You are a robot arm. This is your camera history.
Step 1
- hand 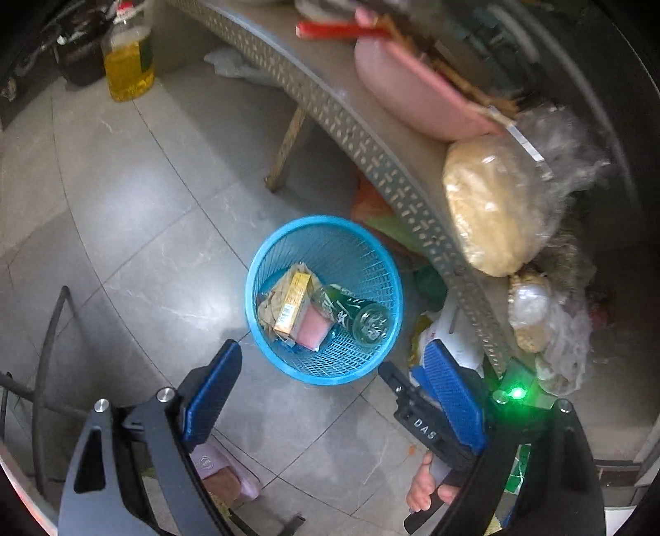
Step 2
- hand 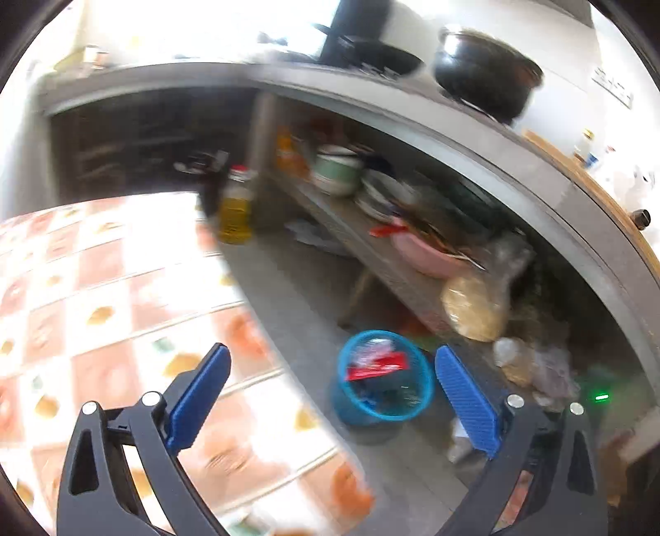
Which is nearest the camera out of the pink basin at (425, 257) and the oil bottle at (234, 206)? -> The pink basin
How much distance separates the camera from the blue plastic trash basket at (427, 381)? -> 58.4cm
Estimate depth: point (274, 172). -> 92.9cm
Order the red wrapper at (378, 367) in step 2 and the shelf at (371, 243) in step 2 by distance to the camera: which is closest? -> The red wrapper
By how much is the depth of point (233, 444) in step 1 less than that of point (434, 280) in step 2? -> 18.1cm
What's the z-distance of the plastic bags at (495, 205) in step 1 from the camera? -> 24.8cm
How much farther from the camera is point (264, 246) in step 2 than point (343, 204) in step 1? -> 46.1cm
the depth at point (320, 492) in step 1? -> 50.3cm
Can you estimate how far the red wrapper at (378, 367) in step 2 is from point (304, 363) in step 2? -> 28.9cm
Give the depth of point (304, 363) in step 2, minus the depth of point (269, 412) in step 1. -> 26.3cm
